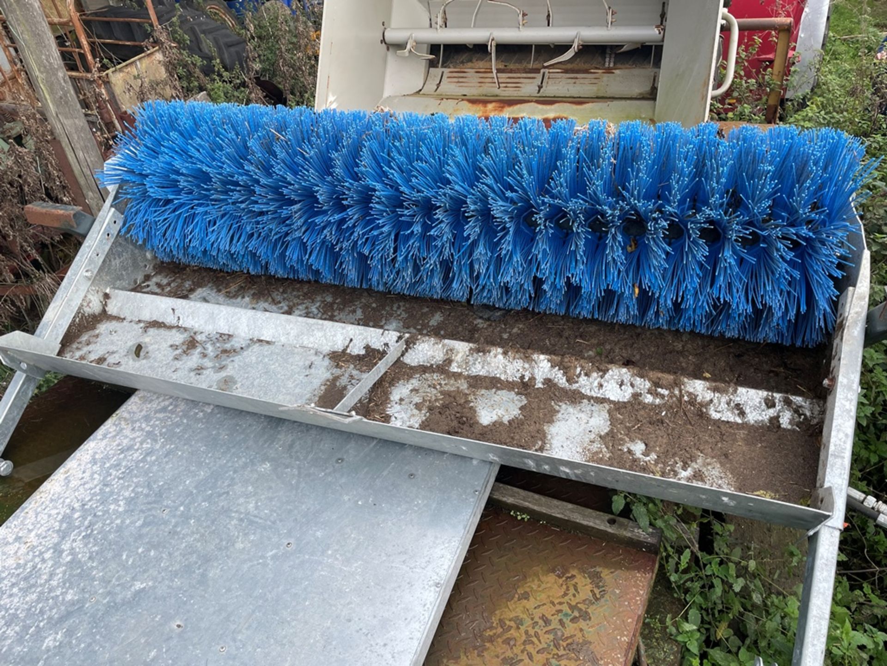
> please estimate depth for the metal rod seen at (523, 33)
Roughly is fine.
2.3 m
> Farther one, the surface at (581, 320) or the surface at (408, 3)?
The surface at (408, 3)
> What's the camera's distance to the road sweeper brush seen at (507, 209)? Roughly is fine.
1.3 m
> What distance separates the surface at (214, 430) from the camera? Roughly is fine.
1.4 m
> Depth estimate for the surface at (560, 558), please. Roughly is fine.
1.3 m
